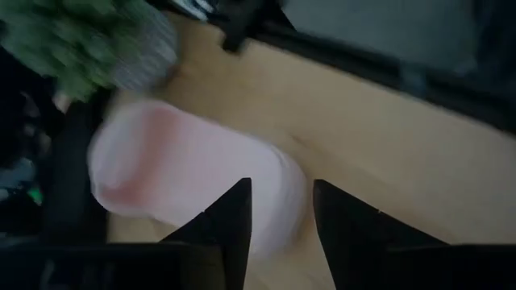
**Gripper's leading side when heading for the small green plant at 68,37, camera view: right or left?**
left

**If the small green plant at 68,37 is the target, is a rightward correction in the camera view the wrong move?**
yes

